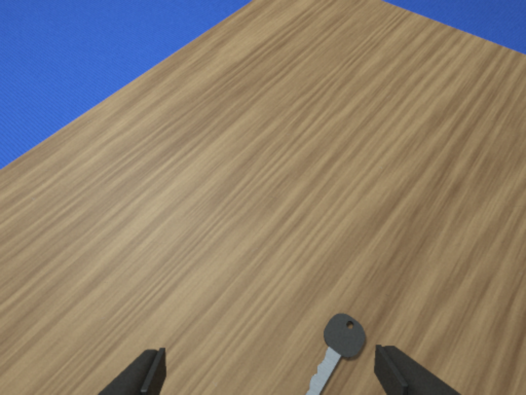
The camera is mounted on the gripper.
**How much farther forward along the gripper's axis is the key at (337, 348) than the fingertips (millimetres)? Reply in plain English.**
Looking down the gripper's axis, the fingertips are behind the key at (337, 348) by 24 mm.

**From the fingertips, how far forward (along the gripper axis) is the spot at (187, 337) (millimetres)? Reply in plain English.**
In the pointing direction, the distance still to close between the jaws and the spot at (187, 337) is 34 mm.

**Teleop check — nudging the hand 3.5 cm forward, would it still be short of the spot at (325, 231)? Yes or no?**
yes

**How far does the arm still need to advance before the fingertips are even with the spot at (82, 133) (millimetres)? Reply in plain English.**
The approach depth from the fingertips to the spot at (82, 133) is about 128 mm.

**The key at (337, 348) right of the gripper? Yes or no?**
yes

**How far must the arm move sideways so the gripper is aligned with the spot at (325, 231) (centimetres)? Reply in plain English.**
The TCP must translate sideways to align with the spot at (325, 231), by 3.8 cm right.

